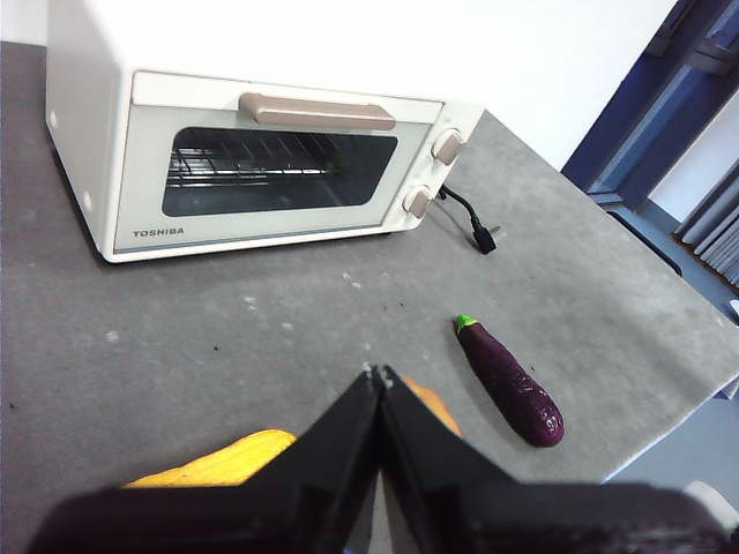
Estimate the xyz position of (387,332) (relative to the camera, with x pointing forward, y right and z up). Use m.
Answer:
(0.539, 0.010, -0.057)

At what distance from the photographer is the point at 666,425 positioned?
61.4 centimetres

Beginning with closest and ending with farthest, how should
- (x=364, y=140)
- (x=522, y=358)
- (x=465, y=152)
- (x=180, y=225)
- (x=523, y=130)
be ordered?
(x=180, y=225) → (x=364, y=140) → (x=522, y=358) → (x=465, y=152) → (x=523, y=130)

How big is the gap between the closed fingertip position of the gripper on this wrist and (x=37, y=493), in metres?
0.30

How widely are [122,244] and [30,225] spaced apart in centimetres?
10.3

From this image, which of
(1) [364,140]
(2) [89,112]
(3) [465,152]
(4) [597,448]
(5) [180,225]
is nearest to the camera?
(2) [89,112]

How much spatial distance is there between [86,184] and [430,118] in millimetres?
312

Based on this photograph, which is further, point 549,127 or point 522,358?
point 549,127

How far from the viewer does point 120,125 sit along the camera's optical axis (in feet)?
1.16

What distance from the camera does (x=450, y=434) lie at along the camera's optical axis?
0.09m

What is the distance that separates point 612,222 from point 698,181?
2784mm

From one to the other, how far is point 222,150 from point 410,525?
380mm

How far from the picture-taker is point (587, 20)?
1.29 meters

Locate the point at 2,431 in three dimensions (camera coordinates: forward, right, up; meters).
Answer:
(0.336, -0.240, -0.098)

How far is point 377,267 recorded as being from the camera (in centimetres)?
61.3

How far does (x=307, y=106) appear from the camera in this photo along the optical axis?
15.82 inches

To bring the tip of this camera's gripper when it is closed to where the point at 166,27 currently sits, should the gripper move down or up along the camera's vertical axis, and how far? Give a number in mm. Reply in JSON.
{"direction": "up", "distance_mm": 207}

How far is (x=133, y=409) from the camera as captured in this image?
38.0 cm

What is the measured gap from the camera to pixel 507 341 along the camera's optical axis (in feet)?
2.00

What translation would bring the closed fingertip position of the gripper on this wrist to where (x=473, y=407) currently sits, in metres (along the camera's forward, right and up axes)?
(0.390, 0.093, -0.098)

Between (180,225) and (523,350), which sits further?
(523,350)

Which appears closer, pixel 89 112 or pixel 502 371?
pixel 89 112

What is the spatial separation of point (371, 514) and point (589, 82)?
1630 millimetres

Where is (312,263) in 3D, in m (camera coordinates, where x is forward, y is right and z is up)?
(0.572, -0.072, 0.015)

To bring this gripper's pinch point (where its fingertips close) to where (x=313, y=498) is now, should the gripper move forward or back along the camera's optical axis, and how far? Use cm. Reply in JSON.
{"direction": "back", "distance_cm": 5.9}

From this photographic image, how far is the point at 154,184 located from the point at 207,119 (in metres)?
0.07

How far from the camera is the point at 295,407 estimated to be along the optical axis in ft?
1.42
